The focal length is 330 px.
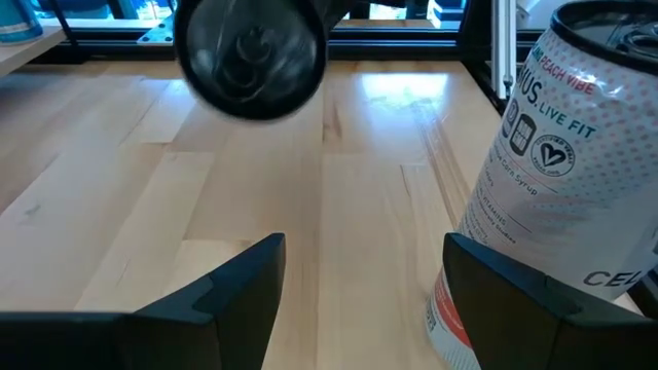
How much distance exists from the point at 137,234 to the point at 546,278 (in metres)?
0.238

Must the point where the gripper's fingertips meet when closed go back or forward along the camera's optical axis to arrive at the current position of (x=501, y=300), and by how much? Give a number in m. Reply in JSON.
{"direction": "back", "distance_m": 0.035}

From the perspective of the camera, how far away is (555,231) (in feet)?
0.295

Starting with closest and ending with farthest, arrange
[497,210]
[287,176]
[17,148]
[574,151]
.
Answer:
[574,151], [497,210], [287,176], [17,148]

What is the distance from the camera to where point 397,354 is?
0.564 ft

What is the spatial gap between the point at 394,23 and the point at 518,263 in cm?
52.9

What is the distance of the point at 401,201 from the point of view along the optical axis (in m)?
0.253

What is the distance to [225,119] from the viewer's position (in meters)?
0.336

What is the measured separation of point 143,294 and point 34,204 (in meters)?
0.134

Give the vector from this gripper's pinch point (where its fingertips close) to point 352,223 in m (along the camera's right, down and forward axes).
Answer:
(0.004, 0.006, 0.127)

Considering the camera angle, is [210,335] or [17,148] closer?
[210,335]

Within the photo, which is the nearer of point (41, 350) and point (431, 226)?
point (41, 350)

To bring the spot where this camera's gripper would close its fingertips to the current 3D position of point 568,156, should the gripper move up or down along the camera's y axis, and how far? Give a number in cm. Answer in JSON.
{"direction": "up", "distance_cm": 2.7}

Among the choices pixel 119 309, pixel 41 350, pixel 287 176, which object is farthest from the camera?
pixel 287 176

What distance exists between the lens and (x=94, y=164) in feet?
0.923

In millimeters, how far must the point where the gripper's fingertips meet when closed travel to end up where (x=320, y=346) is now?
92

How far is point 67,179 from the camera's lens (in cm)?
26.8

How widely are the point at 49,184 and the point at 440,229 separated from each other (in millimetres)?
305

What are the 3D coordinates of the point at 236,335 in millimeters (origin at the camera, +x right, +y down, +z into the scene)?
(-19, 30, 67)

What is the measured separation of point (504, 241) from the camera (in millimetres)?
104

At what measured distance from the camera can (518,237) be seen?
0.326 ft

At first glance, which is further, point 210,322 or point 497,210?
point 497,210

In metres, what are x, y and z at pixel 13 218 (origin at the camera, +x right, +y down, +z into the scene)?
(-0.229, 0.022, 0.237)

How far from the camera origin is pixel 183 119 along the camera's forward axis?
0.335 meters

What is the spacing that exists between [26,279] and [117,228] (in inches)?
2.15

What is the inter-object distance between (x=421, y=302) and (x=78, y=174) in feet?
0.935

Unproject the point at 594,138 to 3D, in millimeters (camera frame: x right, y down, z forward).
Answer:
(59, -11, 74)
